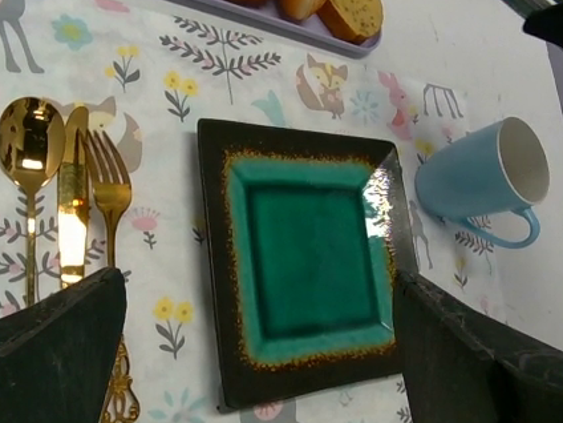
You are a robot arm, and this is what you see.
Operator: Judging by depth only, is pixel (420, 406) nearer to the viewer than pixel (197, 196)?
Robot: Yep.
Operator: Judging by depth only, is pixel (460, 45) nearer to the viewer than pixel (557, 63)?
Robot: Yep.
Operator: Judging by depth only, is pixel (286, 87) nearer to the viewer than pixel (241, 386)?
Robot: Nope.
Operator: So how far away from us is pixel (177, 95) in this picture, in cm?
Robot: 39.9 centimetres.
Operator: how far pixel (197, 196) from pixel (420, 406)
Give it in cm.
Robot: 28.9 centimetres.
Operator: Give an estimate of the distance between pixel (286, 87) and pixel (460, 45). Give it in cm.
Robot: 30.4 centimetres.
